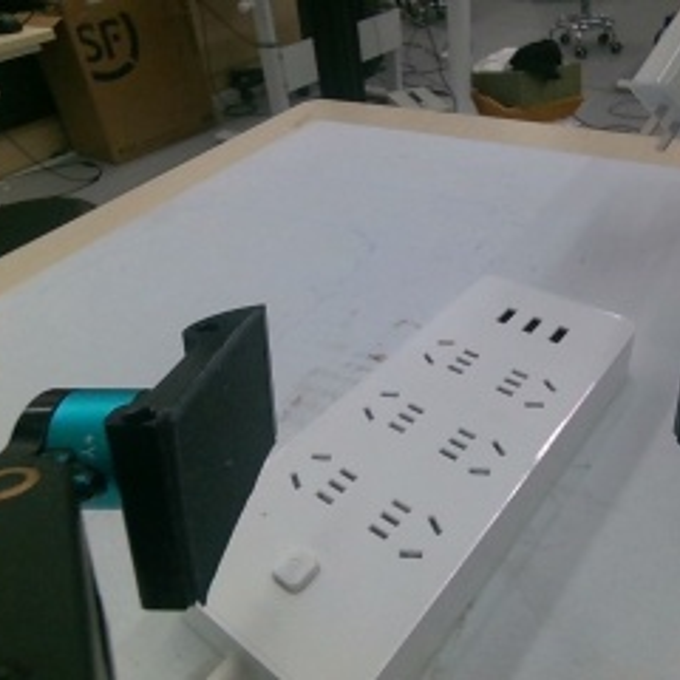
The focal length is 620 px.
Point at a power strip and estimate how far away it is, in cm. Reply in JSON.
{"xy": [398, 494], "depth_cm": 22.2}
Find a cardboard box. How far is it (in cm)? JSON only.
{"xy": [123, 63], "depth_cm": 226.6}
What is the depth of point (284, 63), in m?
2.152
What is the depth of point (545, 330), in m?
0.292
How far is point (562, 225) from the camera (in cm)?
43.5
